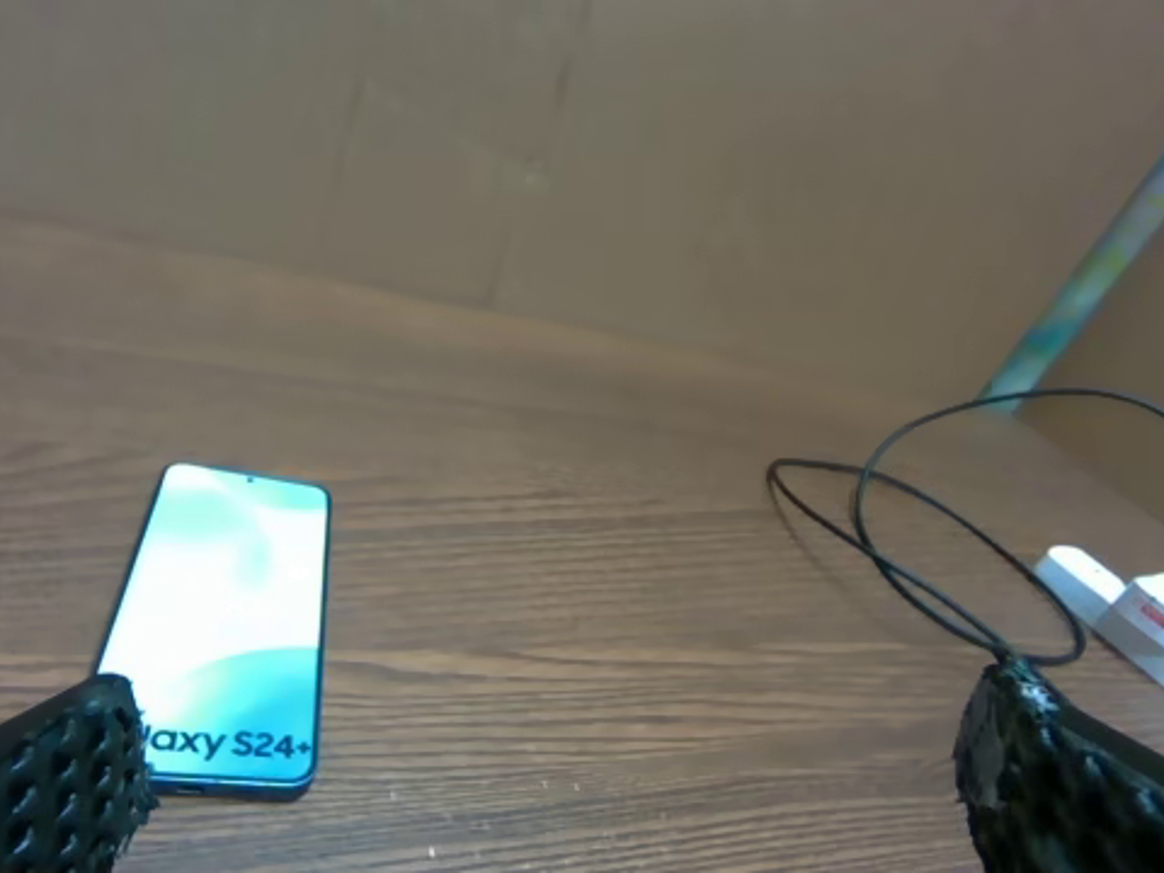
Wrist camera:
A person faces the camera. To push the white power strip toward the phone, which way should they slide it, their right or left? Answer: right
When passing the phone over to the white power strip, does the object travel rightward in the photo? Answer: yes
